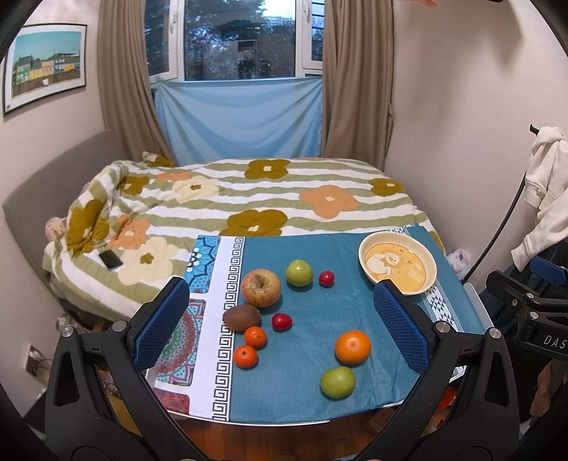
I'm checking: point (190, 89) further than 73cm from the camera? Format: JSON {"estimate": true}
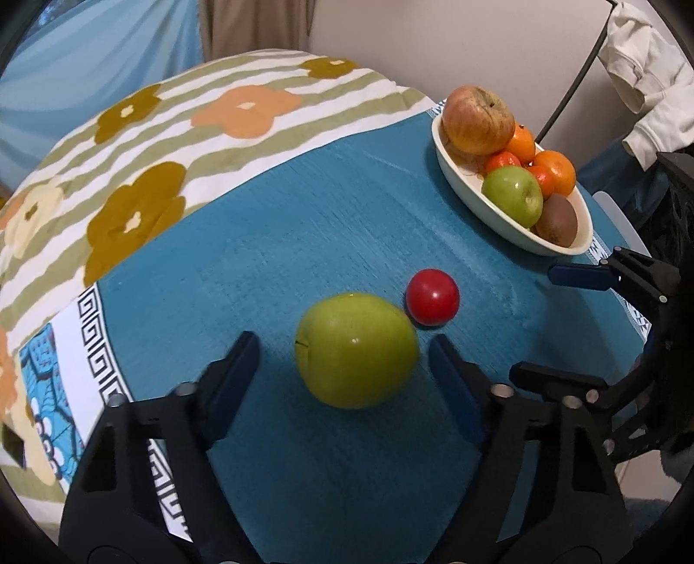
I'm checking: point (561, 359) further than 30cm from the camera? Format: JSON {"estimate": false}
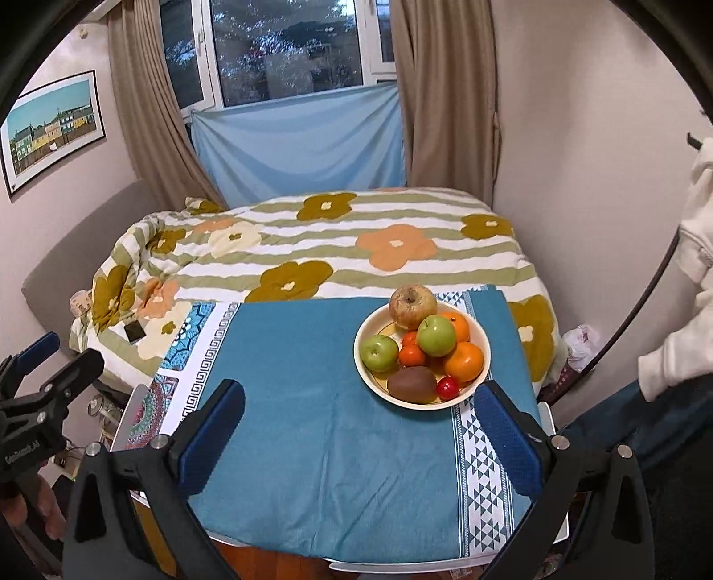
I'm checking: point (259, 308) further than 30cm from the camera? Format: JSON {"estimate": true}
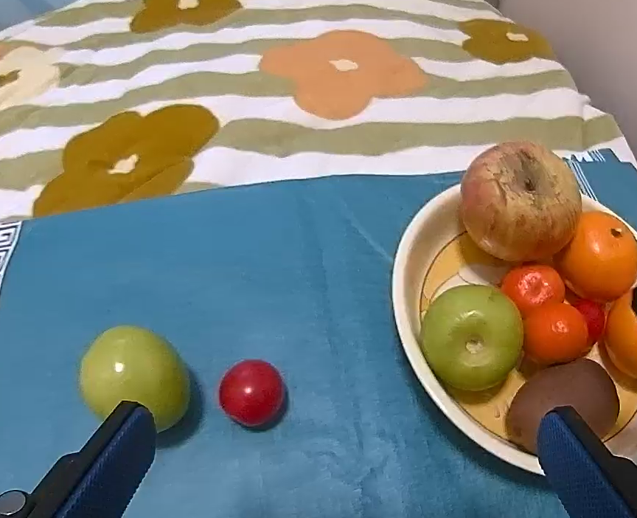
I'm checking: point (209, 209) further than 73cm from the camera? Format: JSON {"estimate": false}
